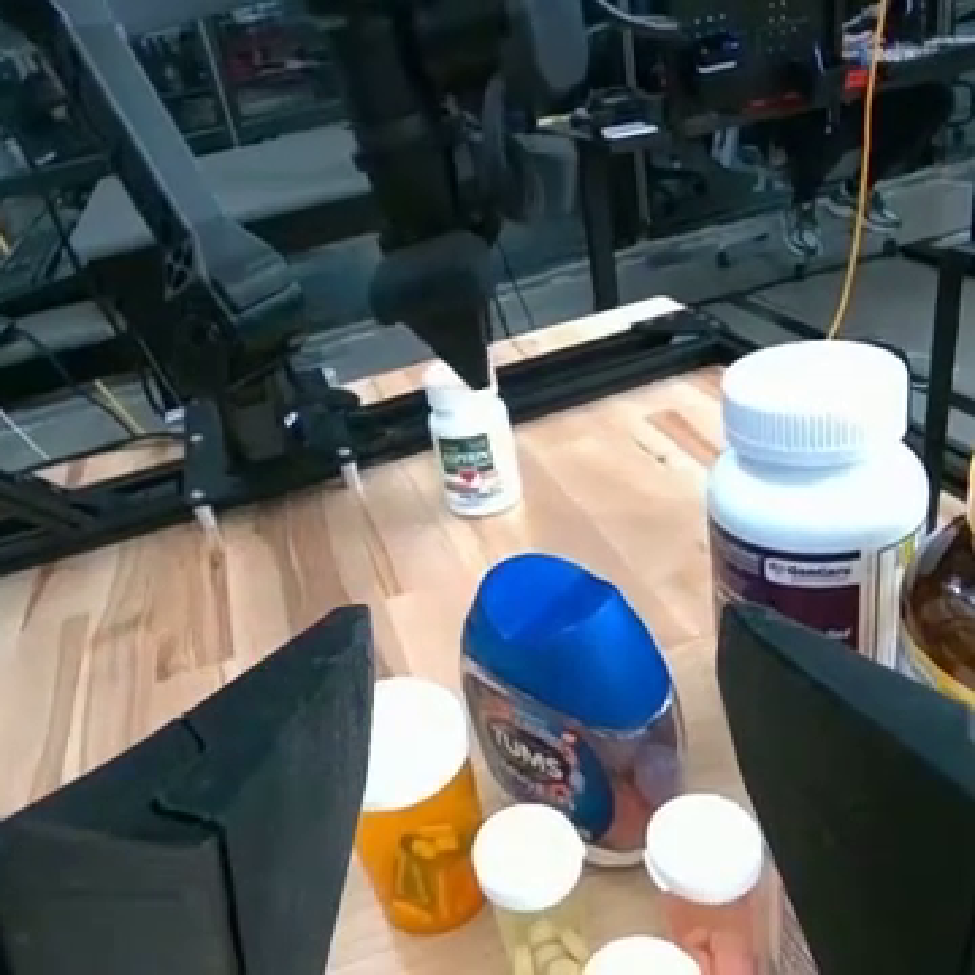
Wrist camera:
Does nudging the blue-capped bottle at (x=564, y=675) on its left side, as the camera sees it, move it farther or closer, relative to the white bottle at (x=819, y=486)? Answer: Closer.
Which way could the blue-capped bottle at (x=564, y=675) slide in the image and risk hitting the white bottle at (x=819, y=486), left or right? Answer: Right.
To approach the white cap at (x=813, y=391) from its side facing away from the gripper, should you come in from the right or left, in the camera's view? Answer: Right.
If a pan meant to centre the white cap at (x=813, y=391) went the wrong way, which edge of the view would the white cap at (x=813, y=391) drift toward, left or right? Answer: Right.
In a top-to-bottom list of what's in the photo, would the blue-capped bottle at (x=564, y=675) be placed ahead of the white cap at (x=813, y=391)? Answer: No.
